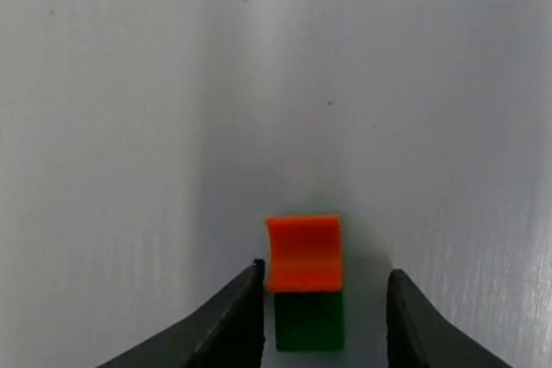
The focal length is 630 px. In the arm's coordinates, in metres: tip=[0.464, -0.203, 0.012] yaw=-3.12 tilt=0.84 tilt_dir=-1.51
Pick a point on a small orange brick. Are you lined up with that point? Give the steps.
Small orange brick: at (304, 251)
Where the gripper would land if lowered vertically: (323, 281)
Offset right in the image ≈ -0.003 m
Offset up in the image ≈ 0.008 m
Image right, in the arm's axes = (cos(yaw), sin(yaw)) = (cos(-3.12), sin(-3.12)) = (-1.000, -0.022)
Image up, in the arm's axes = (-sin(yaw), cos(yaw)) = (0.022, -1.000)
Move = offset right × image right + offset up × image up = -0.003 × (-1.000, -0.022) + 0.008 × (0.022, -1.000) = (0.003, -0.008) m
Target = tip + move = (0.464, -0.203) + (0.003, -0.008) = (0.467, -0.211) m
Length of the move = √(0.003² + (-0.008)²) = 0.009 m
Lined up (within 0.02 m)? 0.009 < 0.02, so yes
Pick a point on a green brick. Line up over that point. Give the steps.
Green brick: at (309, 322)
Where the gripper would land if lowered vertically: (323, 281)
Offset right in the image ≈ -0.003 m
Offset up in the image ≈ -0.009 m
Image right, in the arm's axes = (cos(yaw), sin(yaw)) = (cos(-3.12), sin(-3.12)) = (-1.000, -0.022)
Image up, in the arm's axes = (-sin(yaw), cos(yaw)) = (0.022, -1.000)
Move = offset right × image right + offset up × image up = -0.003 × (-1.000, -0.022) + (-0.009) × (0.022, -1.000) = (0.003, 0.009) m
Target = tip + move = (0.464, -0.203) + (0.003, 0.009) = (0.467, -0.194) m
Length of the move = √(0.003² + 0.009²) = 0.009 m
Already lined up (within 0.02 m)? 0.009 < 0.02, so yes
